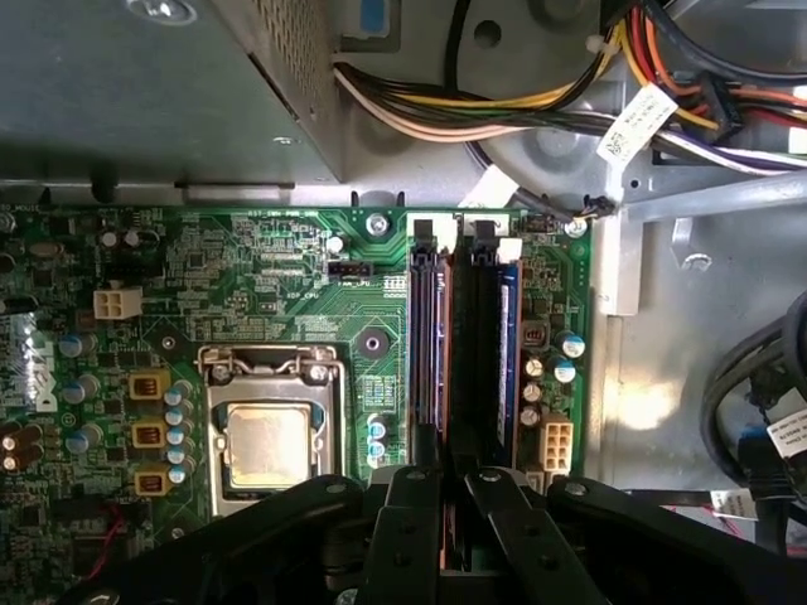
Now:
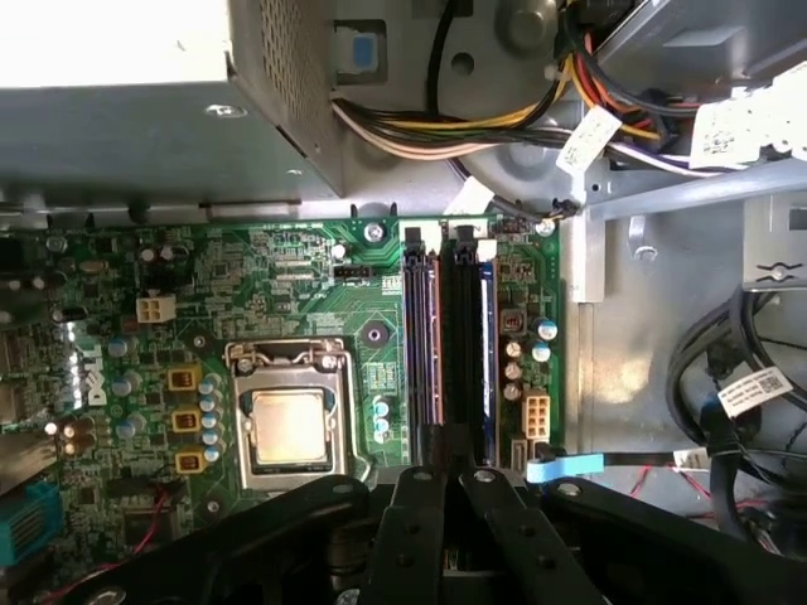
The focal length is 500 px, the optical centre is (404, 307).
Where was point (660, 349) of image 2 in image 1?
[695, 372]
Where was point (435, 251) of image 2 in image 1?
[449, 249]
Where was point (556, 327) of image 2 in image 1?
[583, 343]
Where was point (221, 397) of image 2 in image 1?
[191, 408]
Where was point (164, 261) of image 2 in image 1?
[129, 247]
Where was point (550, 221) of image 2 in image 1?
[582, 220]
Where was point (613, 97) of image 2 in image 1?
[671, 74]
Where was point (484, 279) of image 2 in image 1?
[506, 284]
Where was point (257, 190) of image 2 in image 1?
[244, 169]
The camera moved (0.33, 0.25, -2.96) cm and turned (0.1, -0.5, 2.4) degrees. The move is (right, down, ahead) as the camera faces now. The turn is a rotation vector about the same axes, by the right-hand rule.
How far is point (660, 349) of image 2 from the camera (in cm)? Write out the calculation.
Same point in image 1: (695, 372)
Lens distortion: small
Corrected for the turn = (695, 372) rotated by (-0.1, 0.5, -2.4) degrees = (703, 361)
Shift in x = 703 - 660 = 43 px
Pixels from centre = 703 - 404 = 299 px
Depth = (focal length * move right - pixels from centre * move ahead) / shift = (500 * 0.33 - 299 * (-2.96)) / 43 = (165 - (-885.04)) / 43 = 1050.04 / 43 = 24.4 cm
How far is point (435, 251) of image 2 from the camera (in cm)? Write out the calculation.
Same point in image 1: (449, 249)
Lens distortion: small
Corrected for the turn = (449, 249) rotated by (-0.1, 0.5, -2.4) degrees = (451, 248)
Shift in x = 451 - 435 = 16 px
Pixels from centre = 451 - 404 = 47 px
Depth = (focal length * move right - pixels from centre * move ahead) / shift = (500 * 0.33 - 47 * (-2.96)) / 16 = (165 - (-139.12)) / 16 = 304.12 / 16 = 19.0 cm
